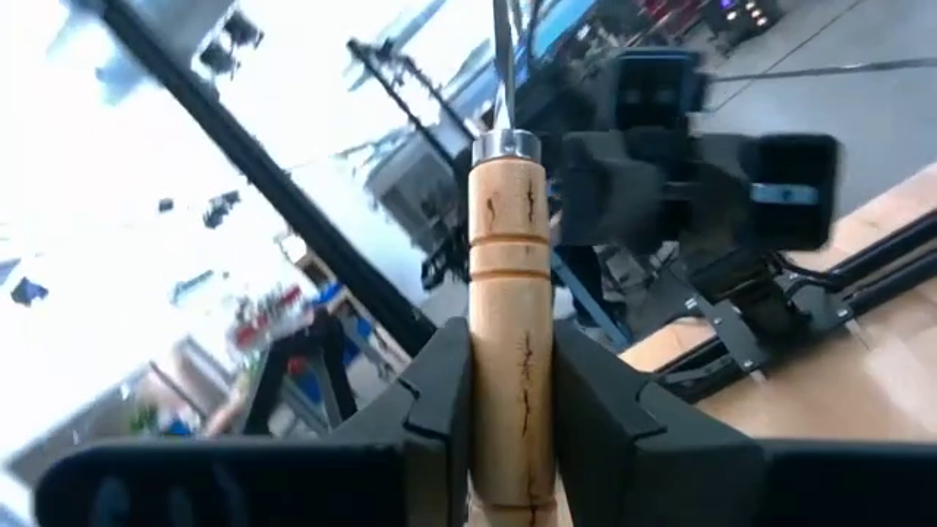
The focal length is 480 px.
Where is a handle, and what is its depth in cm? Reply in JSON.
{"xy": [508, 232], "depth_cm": 9.5}
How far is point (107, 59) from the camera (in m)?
2.722
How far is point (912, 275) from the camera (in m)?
0.490
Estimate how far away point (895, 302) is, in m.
0.493
